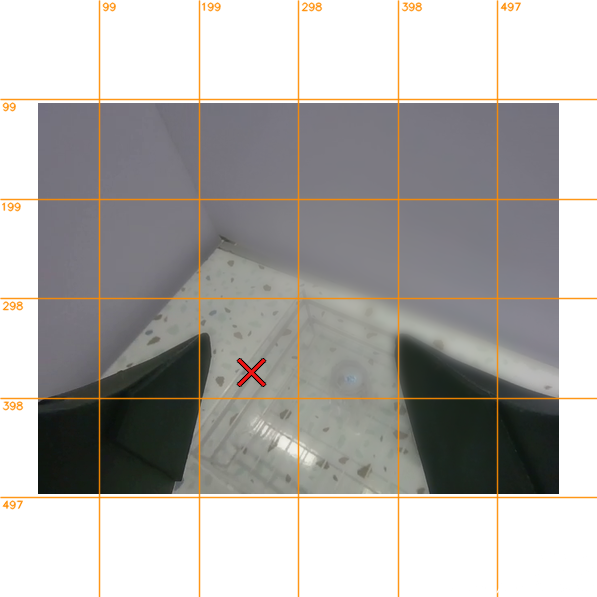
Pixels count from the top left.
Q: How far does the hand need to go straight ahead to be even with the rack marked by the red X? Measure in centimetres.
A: 17.6 centimeters ahead.
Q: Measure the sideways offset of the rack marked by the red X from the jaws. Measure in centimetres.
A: Close to 9.0 centimeters to the left.
